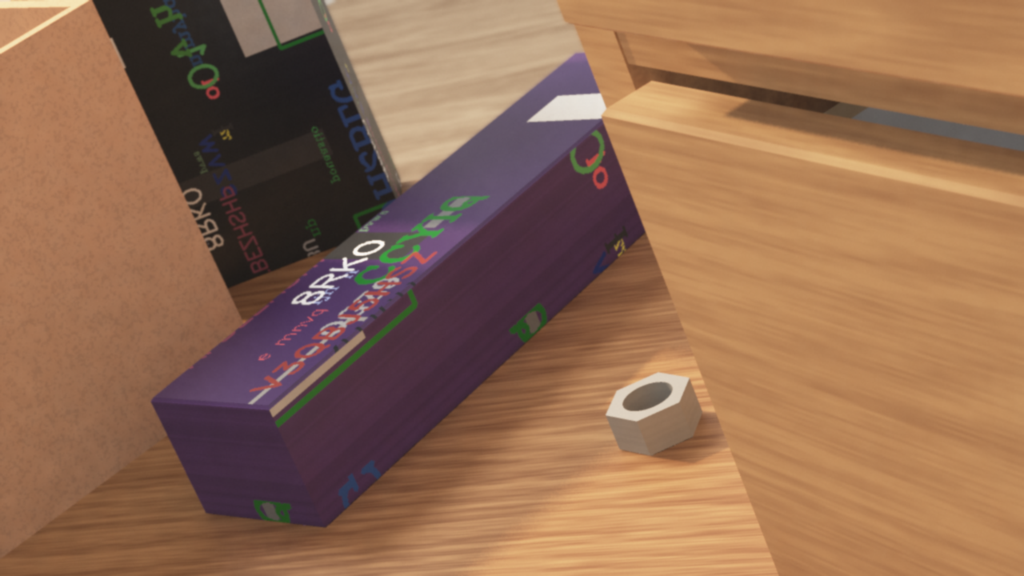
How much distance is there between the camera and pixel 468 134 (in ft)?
10.702

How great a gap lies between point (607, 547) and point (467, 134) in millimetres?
2725

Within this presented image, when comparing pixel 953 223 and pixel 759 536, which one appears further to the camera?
pixel 759 536

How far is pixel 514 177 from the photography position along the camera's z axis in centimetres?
67.1

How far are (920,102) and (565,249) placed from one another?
321mm

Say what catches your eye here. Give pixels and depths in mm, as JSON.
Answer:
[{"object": "nut", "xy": [654, 414], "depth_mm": 578}]

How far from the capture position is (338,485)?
61.3cm

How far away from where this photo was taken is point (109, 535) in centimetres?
65.3

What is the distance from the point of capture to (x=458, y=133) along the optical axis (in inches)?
129.19

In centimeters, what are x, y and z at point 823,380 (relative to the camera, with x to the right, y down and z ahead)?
(5.1, 1.5, 39.8)

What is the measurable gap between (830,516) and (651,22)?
0.096 metres

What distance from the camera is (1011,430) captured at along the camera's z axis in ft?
1.175

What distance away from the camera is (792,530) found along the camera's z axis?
438 mm

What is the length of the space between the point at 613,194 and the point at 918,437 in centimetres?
31.1

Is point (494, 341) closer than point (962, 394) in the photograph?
No

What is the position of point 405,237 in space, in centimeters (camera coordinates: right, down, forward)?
(-2.9, -1.4, 66.1)

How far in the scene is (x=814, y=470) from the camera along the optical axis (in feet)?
1.371

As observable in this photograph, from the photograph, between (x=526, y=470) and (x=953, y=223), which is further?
(x=526, y=470)
